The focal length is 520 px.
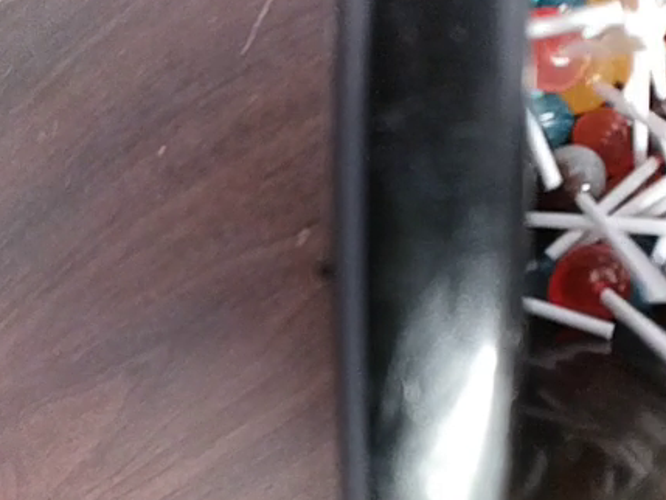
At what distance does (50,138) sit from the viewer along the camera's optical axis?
0.15 metres

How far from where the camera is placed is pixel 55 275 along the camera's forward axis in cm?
15.7

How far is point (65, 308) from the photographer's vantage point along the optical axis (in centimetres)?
15.8

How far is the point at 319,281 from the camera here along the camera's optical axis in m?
0.15

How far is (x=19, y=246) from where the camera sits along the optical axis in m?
0.16

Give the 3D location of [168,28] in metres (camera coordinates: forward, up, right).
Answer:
(0.145, 0.067, -0.051)

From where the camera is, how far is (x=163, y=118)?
5.83 inches

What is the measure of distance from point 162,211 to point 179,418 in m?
0.07

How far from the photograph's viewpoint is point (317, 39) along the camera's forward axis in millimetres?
142

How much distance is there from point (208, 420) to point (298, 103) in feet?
0.33

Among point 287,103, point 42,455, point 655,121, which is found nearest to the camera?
point 655,121

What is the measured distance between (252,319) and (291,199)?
0.04 m

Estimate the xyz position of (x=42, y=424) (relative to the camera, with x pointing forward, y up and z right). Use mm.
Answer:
(165, -60, -108)

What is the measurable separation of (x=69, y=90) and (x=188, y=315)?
3.23 inches

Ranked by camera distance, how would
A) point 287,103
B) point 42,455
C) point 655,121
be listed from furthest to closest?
point 42,455 > point 287,103 > point 655,121

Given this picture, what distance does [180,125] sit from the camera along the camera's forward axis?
0.485 feet

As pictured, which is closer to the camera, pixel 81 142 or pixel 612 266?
pixel 612 266

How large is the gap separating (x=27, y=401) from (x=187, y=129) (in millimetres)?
113

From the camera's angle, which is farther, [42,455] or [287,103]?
[42,455]

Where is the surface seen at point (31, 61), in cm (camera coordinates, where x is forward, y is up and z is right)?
(14.9, 6.3, -10.2)

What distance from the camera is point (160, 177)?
0.15 metres

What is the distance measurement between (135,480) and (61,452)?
3.1 centimetres
